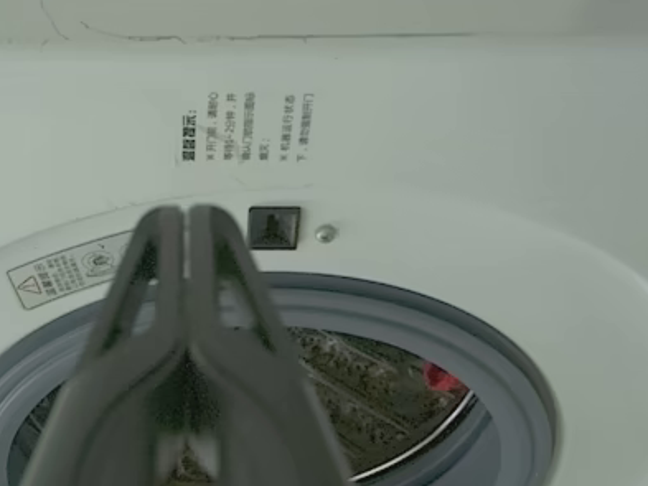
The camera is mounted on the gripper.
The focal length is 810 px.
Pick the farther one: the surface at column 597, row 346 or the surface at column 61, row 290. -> The surface at column 597, row 346.
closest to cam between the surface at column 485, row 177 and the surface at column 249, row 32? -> The surface at column 249, row 32.
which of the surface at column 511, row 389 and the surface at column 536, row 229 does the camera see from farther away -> The surface at column 511, row 389.
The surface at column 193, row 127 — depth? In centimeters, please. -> 28.7 cm.
